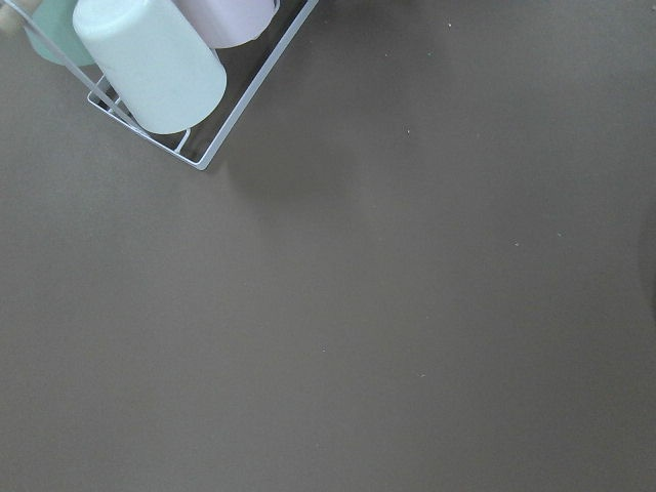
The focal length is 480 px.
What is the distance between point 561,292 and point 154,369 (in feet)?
1.12

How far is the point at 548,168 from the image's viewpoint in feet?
1.33

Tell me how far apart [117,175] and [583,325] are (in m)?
0.42

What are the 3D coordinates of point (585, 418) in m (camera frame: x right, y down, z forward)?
(0.198, 0.131, 0.365)

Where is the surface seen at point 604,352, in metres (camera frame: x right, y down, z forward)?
(0.216, 0.081, 0.373)

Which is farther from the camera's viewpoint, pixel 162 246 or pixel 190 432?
pixel 162 246

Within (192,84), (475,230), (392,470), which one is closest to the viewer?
(192,84)

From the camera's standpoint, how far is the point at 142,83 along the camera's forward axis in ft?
1.01

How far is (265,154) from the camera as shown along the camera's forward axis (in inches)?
17.04

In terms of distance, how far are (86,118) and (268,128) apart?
17.9 centimetres

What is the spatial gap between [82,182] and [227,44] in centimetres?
20.1

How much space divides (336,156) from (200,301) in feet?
0.57

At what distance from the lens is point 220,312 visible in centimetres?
40.9

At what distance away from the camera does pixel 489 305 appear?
38.8cm

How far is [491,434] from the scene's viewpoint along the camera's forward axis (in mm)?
370

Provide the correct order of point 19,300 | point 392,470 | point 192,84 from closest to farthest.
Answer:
1. point 192,84
2. point 392,470
3. point 19,300

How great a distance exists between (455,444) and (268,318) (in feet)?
0.59

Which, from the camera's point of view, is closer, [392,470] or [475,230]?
[392,470]

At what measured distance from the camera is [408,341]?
38.9 centimetres

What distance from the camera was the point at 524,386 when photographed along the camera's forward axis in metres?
0.37

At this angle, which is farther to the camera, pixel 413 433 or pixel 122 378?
pixel 122 378

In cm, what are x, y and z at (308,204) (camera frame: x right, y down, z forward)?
(-1.8, -3.9, 42.0)

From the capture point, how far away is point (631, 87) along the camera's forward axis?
41.3cm
